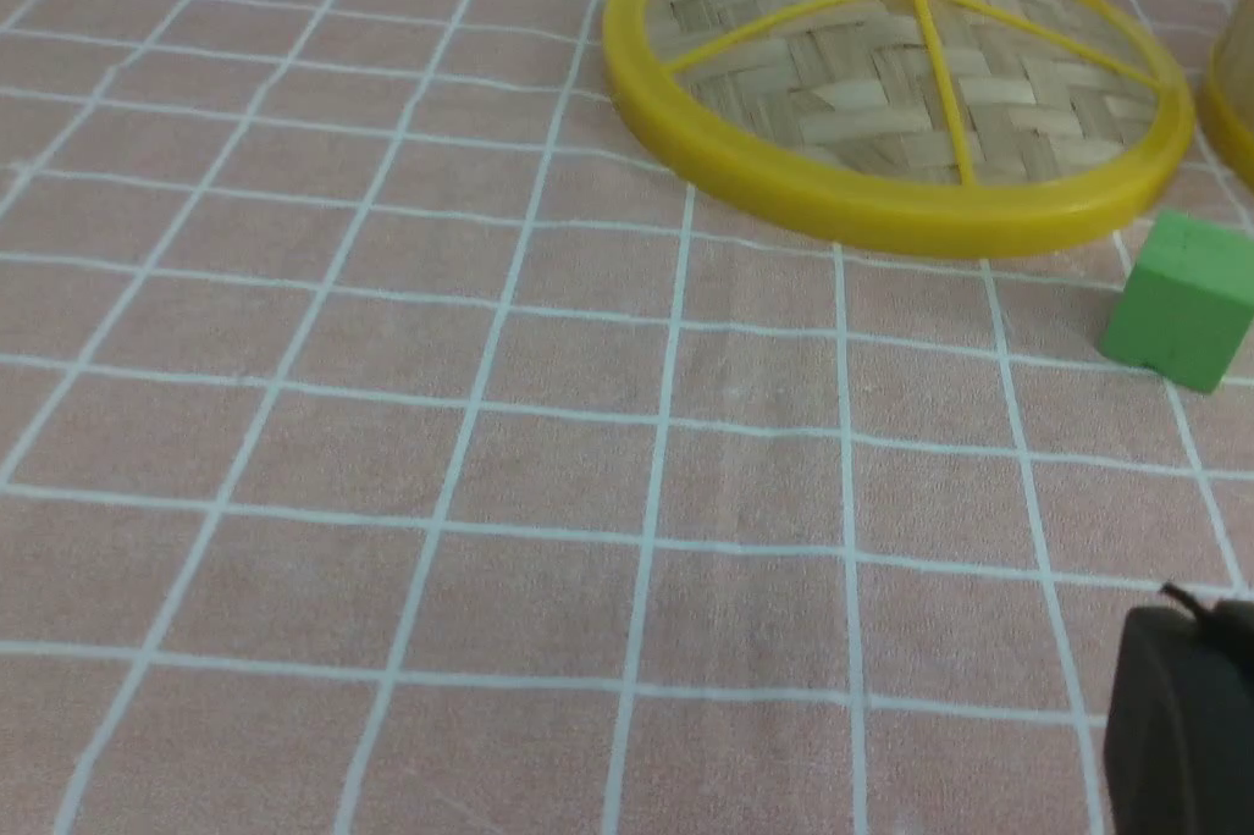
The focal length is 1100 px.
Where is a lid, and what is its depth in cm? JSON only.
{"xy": [898, 104], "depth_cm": 37.0}
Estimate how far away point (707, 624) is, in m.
0.245
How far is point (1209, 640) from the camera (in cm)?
10.5
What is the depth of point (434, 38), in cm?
41.3
